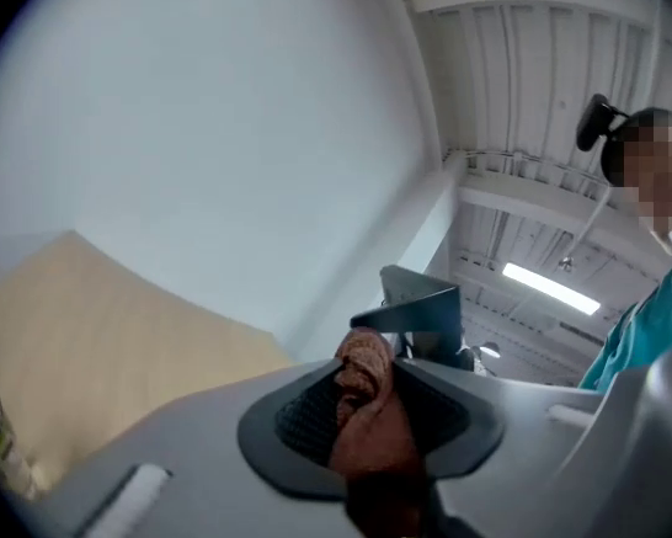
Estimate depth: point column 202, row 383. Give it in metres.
0.37
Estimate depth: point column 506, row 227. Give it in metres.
1.62
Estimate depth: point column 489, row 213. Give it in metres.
1.67
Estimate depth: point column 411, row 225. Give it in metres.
1.21
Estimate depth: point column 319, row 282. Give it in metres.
1.09
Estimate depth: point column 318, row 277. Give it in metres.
1.07
